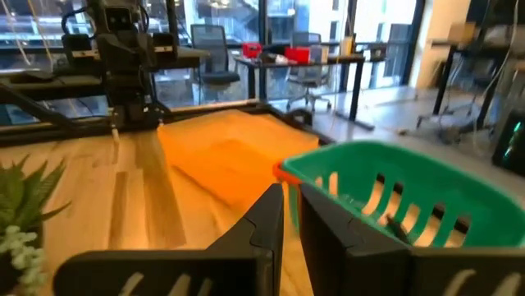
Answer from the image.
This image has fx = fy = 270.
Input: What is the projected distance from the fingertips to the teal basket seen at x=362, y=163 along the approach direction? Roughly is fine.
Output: ~0.25 m.
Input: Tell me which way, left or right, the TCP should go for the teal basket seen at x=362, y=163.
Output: Right.
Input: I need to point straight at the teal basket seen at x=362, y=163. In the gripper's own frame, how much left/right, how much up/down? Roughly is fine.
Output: Right: 0.12 m; down: 0.10 m.
